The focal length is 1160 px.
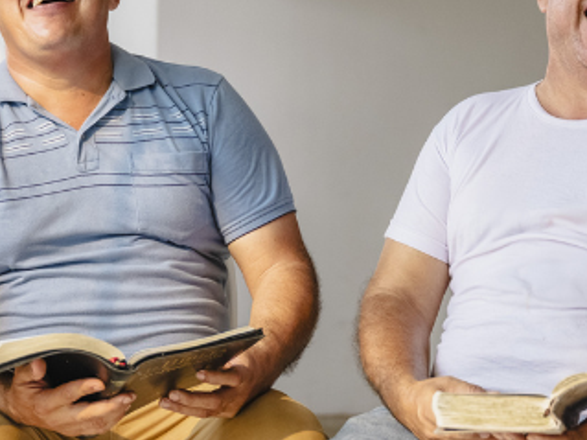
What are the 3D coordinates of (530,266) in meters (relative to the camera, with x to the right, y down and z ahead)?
(0.35, 0.07, 1.80)

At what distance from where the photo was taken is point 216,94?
79.6 inches

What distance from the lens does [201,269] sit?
194 cm

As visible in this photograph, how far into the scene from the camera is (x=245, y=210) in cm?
195

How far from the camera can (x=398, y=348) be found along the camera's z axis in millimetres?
1785

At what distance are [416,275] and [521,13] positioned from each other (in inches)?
166

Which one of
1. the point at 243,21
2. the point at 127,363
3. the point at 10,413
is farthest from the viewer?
the point at 243,21

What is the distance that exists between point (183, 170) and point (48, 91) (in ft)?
0.93

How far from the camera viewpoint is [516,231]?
1.84m

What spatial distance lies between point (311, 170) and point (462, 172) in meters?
3.90

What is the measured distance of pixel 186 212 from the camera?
1904 mm

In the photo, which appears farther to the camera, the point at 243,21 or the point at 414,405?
the point at 243,21

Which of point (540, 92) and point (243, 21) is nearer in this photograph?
point (540, 92)

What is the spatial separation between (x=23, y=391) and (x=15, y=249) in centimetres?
38

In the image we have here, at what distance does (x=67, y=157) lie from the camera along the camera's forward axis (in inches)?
74.2

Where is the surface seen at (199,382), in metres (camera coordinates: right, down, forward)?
(-0.13, 0.23, 1.62)

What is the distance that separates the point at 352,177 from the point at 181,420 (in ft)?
13.5

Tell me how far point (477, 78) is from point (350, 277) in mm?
1154

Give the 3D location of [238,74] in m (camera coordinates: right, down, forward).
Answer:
(-0.27, -0.72, 5.74)

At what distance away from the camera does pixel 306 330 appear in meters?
1.86

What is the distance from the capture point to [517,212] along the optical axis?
72.4 inches

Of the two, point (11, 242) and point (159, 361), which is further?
point (11, 242)

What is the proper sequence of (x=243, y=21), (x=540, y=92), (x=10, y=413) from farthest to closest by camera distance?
(x=243, y=21) > (x=540, y=92) > (x=10, y=413)
